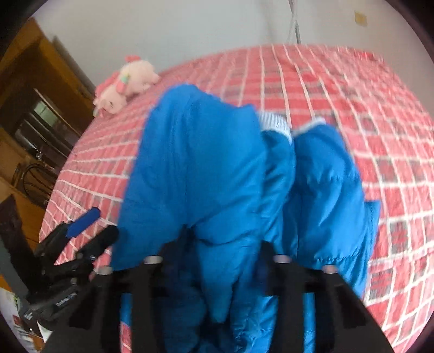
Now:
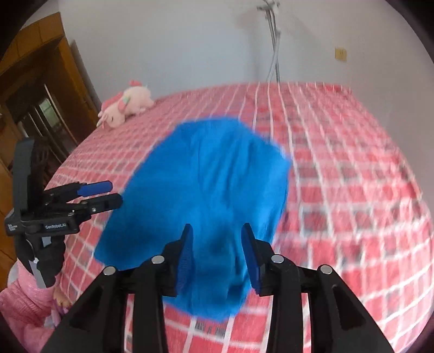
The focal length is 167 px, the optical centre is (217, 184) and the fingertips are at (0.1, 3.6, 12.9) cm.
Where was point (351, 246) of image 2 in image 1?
[421, 262]
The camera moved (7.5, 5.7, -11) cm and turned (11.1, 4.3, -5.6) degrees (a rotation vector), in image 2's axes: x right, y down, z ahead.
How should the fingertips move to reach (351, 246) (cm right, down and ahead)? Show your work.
Same point in image 1: (421, 262)
Lens distortion: too large to triangulate
Depth by eye ≈ 17.1 cm
Right of the camera ≈ 19.4 cm
Down from the camera ≈ 8.9 cm
From the fingertips = (right, down, depth) - fingertips = (19.4, 8.9, 17.1) - (0.1, 3.6, 12.9) = (19.3, 5.3, 4.2) cm
Between the fingers? no
